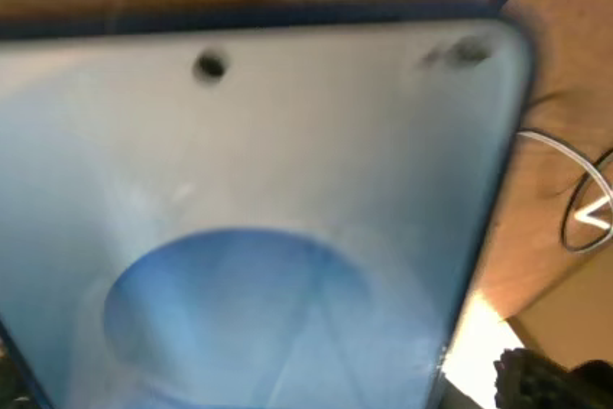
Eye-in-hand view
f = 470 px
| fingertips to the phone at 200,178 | 5.4 centimeters. |
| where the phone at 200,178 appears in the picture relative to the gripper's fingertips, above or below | Above. |
